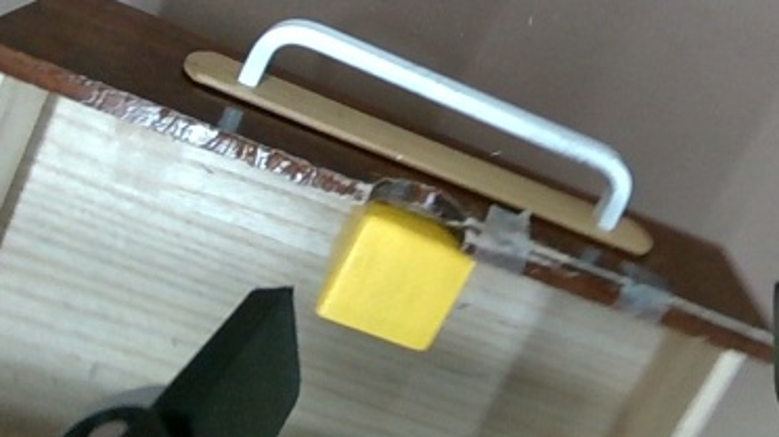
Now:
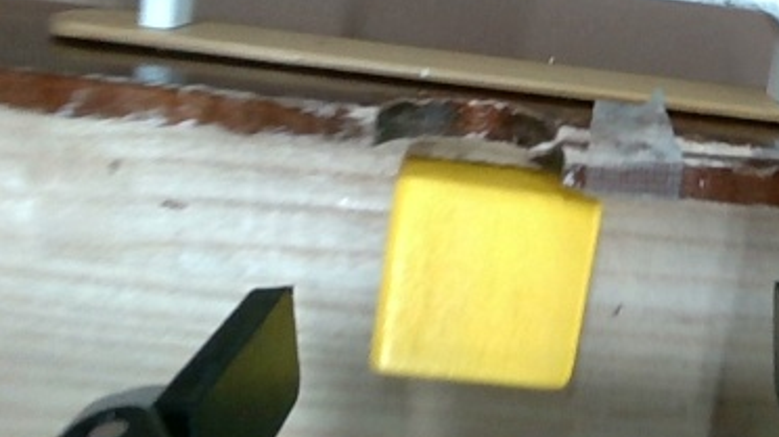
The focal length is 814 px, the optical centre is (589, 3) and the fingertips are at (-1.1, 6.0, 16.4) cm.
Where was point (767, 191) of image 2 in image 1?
[568, 284]
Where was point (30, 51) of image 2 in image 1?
[167, 84]
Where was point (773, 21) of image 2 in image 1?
[607, 180]
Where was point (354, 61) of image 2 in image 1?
[359, 139]
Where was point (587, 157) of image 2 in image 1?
[477, 240]
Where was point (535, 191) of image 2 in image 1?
[441, 241]
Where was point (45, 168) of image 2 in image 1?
[128, 128]
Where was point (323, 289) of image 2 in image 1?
[283, 245]
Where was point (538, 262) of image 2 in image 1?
[430, 281]
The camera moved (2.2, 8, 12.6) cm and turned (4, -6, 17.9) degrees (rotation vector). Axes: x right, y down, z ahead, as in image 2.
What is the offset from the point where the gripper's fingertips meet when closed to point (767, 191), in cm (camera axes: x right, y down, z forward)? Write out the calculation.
Match in image 1: (568, 284)
Lens distortion: small
Corrected for the turn = (568, 284) rotated by (-4, 6, -17.9) degrees = (752, 330)
Disparity in y = 330 − 191 = 139 px
Pixels from centre = 330 − 3 = 327 px
Depth = (focal length × move down − pixels from centre × move ahead) / disparity = (814 × 8 − 327 × 12.6) / 139 = (6512 − 4120.2) / 139 = 2391.8 / 139 = 17.2 cm
Right of the camera = (x − centre x) × depth / focal length = (767 − 589) × 17.2 / 814 = 3.8 cm
Down from the camera = (y − centre y) × depth / focal length = (191 − 3) × 17.2 / 814 = 4.0 cm
Offset = (right, down, depth) − fingertips = (3.8, 4.0, 17.2) − (-1.1, 6.0, 16.4) = (4.9, -2.0, 0.8) cm
Between the fingers? no
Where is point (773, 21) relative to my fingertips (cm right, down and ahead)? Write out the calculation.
Match in image 1: (607, 180)
Lens distortion: small
Corrected for the turn = (607, 180) rotated by (-4, 6, -17.9) degrees = (757, 214)
Disparity in y = 214 − 21 = 193 px
Pixels from centre = 214 − 3 = 211 px
Depth = (focal length × move down − pixels from centre × move ahead) / disparity = (814 × 8 − 211 × 12.6) / 193 = (6512 − 2658.6) / 193 = 3853.4 / 193 = 20.0 cm
Right of the camera = (x − centre x) × depth / focal length = (773 − 589) × 20.0 / 814 = 4.5 cm
Down from the camera = (y − centre y) × depth / focal length = (21 − 3) × 20.0 / 814 = 0.4 cm
Offset = (right, down, depth) − fingertips = (4.5, 0.4, 20.0) − (-1.1, 6.0, 16.4) = (5.6, -5.6, 3.6) cm
Between the fingers? no
